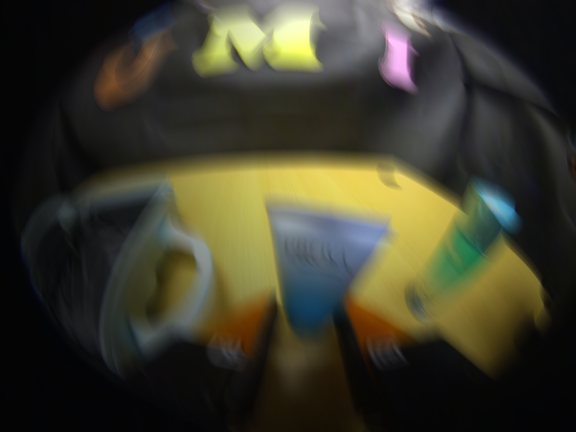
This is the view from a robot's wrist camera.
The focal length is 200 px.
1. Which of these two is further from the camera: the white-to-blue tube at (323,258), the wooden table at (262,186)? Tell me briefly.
The wooden table is further away.
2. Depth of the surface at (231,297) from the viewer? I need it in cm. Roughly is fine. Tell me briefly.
Depth: 16 centimeters.
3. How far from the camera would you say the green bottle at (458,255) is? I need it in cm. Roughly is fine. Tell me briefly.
It's 9 centimeters away.
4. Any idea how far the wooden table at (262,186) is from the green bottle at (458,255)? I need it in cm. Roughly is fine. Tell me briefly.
roughly 34 centimeters
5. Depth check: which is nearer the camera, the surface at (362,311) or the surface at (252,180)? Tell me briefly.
It looks like the surface at (362,311) is nearer.
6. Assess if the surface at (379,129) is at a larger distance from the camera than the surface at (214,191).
yep
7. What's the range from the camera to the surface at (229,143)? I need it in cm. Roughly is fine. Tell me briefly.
Depth: 48 centimeters.
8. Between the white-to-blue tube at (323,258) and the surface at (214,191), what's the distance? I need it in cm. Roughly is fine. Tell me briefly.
The distance is about 33 centimeters.
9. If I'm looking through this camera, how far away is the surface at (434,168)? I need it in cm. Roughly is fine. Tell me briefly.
Somewhere near 58 centimeters.
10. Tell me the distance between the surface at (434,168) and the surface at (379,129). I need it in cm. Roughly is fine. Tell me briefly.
Roughly 31 centimeters in a straight line.
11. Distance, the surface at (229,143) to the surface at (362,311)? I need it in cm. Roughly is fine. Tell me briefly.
Close to 53 centimeters.
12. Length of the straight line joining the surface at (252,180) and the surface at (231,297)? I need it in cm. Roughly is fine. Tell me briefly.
Roughly 30 centimeters in a straight line.
